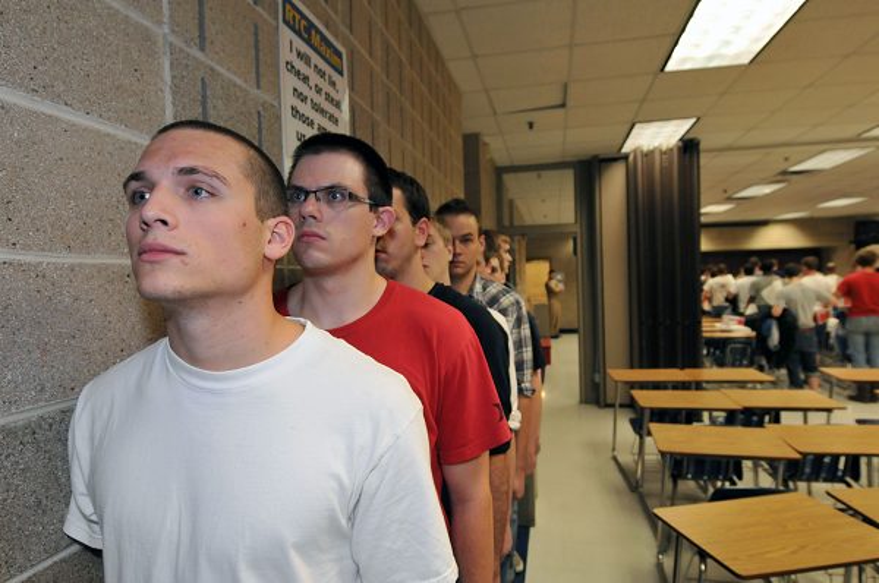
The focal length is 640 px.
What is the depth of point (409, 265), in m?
1.43
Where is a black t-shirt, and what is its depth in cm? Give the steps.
Pixel: (485, 340)
Opposite edges: (440, 283), (509, 447)
Span in pixels = sqrt((509 - 440)^2 + (447 - 283)^2) = 178 px
Actual span ≈ 38.2 cm
Depth = focal length * actual span / span in pixels = 640 * 38.2 / 178 = 137.3 cm
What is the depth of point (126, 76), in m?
0.98
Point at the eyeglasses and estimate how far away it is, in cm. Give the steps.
Pixel: (325, 197)
Opposite edges: (287, 195), (377, 202)
Span in pixels = sqrt((377 - 287)^2 + (202 - 195)^2) = 90 px
Actual span ≈ 15.9 cm
Depth = focal length * actual span / span in pixels = 640 * 15.9 / 90 = 113.1 cm
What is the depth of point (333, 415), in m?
0.84
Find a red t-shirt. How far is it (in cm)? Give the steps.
Pixel: (431, 369)
Opposite edges: (284, 290), (492, 446)
Span in pixels = sqrt((492 - 284)^2 + (446 - 290)^2) = 260 px
Actual span ≈ 45.4 cm
Depth = focal length * actual span / span in pixels = 640 * 45.4 / 260 = 111.8 cm
